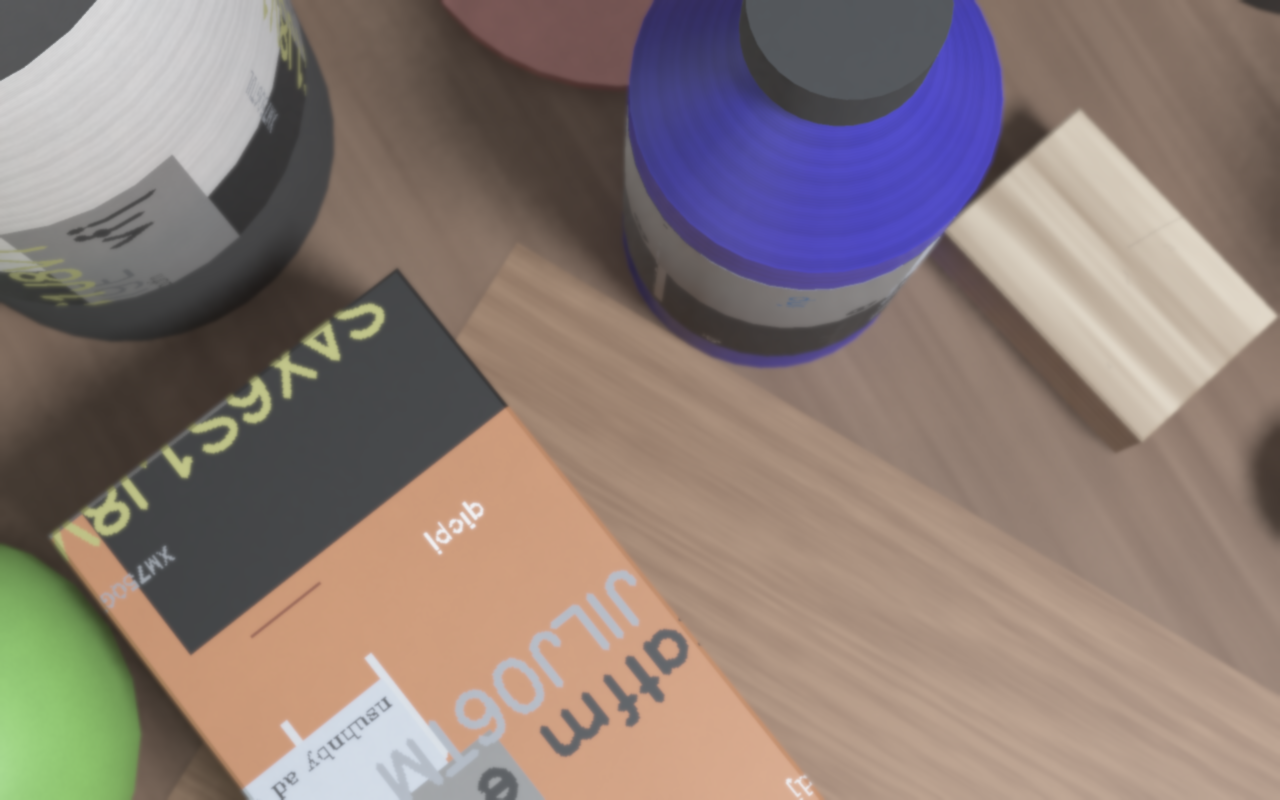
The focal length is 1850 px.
| viewer distance to pixel (284, 174) | 36.0 cm |
| pixel (76, 622) distance from viewpoint | 33.8 cm |
| viewer distance to the block near (1100, 283) | 37.9 cm |
| the bottle near (798, 163) z distance from camera | 28.6 cm |
| pixel (1154, 428) depth | 37.5 cm |
| pixel (26, 348) vs pixel (198, 560) farther | Pixel (26, 348) |
| depth order pixel (1182, 254) vs pixel (186, 96) - farther | Pixel (1182, 254) |
